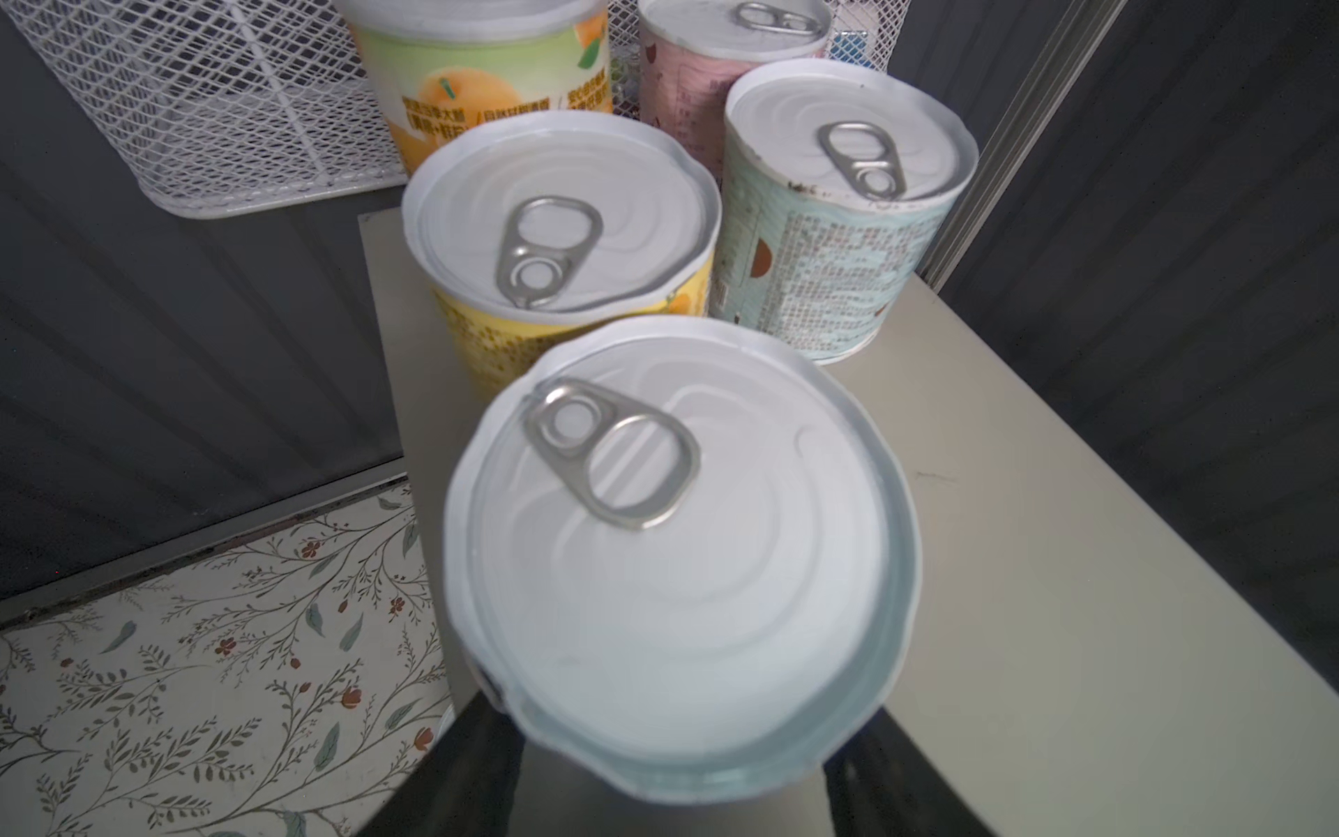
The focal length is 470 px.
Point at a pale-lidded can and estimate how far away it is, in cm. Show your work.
Pixel: (565, 210)
Edges: (430, 282), (709, 175)
Size in pixels = √((709 - 430)² + (282 - 175)²) = 299 px
Physical size ≈ 7.4 cm
Depth = focal length × physical size / size in pixels = 470 × 7.4 / 299 = 11.6 cm
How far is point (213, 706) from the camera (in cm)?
39.8
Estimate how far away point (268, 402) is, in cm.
42.3
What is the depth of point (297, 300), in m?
0.369
